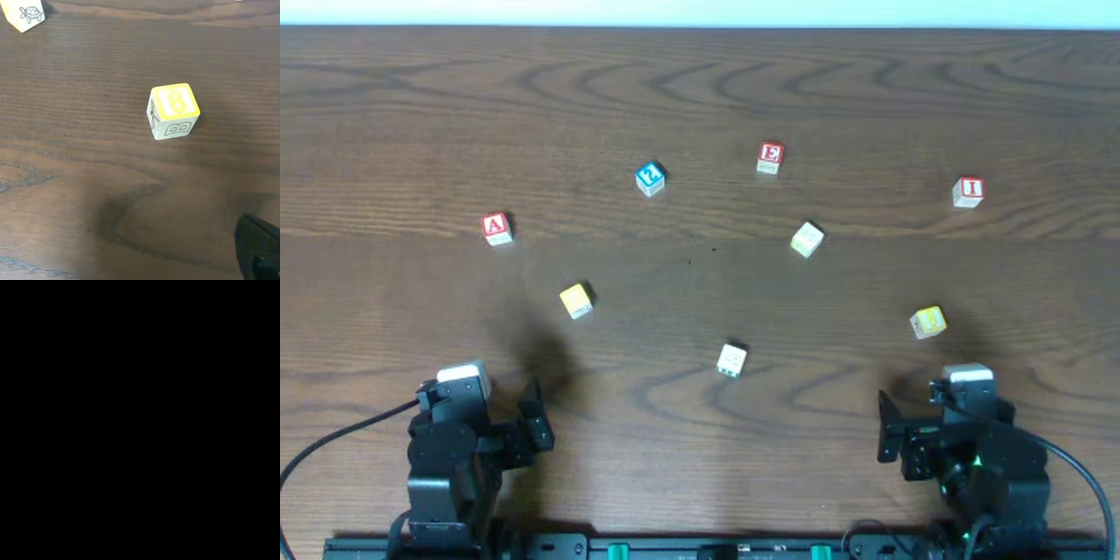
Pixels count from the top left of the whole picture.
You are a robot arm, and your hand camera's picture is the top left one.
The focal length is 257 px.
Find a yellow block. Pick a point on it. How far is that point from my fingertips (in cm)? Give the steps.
Where the fingertips would meet: pixel (106, 234), depth ≈ 9.5 cm
Yellow block: pixel (173, 111), depth ≈ 18.3 cm
Forward = object depth - fingertip depth = 18.3 - 9.5 = 8.8 cm
Right of the fingertips ≈ 4.7 cm
Down from the fingertips ≈ -5.6 cm
Distance = √(forward² + right² + down²) = √(8.8² + 4.7² + (-5.6)²) = 11.4 cm
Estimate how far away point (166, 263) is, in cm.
16.5
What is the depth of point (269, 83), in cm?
23.2
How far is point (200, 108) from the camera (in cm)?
22.0
